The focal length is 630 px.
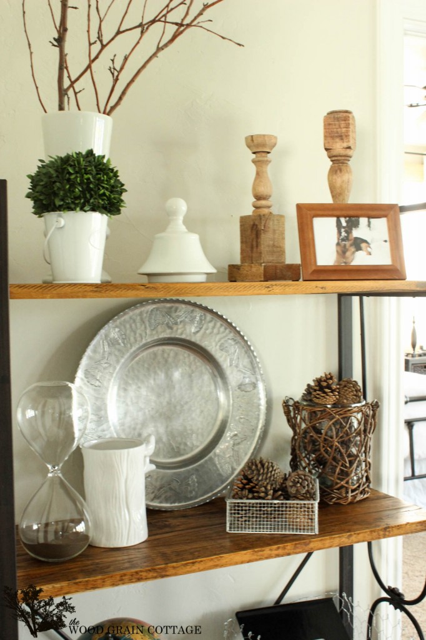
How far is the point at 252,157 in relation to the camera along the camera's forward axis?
129cm

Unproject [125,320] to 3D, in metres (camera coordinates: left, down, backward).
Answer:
(0.16, 0.00, -1.17)

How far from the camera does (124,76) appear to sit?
1.17m

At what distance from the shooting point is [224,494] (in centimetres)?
123

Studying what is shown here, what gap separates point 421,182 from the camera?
544cm

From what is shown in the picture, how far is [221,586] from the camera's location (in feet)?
4.28

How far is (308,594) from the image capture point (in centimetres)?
139

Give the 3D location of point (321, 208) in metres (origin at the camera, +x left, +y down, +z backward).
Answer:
(-0.20, -0.21, -1.16)

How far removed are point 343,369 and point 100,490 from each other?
2.00 ft

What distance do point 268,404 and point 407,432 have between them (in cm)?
148

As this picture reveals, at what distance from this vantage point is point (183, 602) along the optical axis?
1.27m

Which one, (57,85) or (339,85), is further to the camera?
(339,85)

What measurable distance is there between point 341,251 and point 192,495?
21.2 inches

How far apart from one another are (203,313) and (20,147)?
1.46ft

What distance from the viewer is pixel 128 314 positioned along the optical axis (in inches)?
46.2

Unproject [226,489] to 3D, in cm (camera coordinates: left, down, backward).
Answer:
(-3, 33, -122)

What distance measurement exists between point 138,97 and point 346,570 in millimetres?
1086

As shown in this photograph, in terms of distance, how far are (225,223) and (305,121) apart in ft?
0.92

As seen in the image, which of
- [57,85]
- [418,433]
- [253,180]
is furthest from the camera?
[418,433]

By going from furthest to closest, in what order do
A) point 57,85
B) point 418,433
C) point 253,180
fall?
point 418,433, point 253,180, point 57,85

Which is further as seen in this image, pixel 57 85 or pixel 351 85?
pixel 351 85

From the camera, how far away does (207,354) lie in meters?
1.23

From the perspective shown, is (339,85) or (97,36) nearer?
(97,36)
